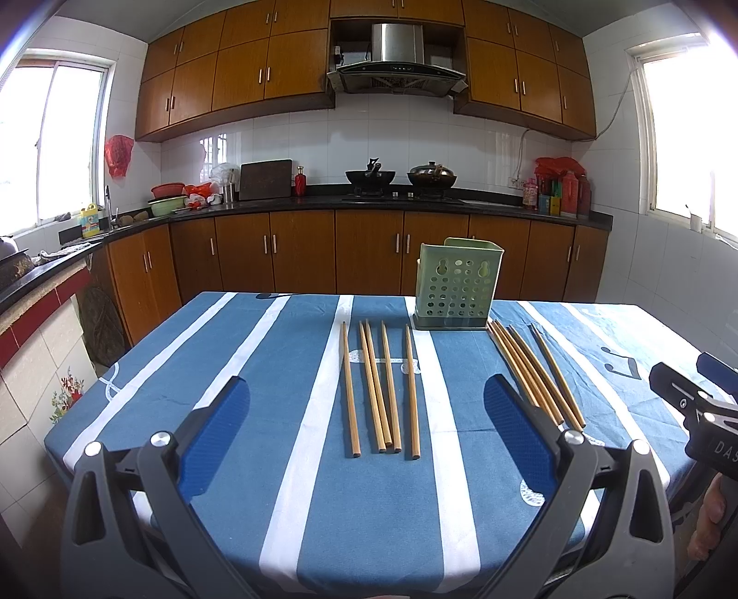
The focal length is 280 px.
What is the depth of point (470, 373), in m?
0.352
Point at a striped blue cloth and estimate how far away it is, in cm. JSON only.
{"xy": [303, 516], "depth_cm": 17.1}
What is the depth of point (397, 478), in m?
0.211
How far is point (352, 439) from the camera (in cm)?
25.0
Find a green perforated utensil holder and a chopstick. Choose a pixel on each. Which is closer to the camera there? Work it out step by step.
Green perforated utensil holder: at (457, 273), depth: about 42.2 cm
Chopstick: at (347, 365), depth: about 36.5 cm
Comparison: 36.5 < 42.2
Closer: chopstick
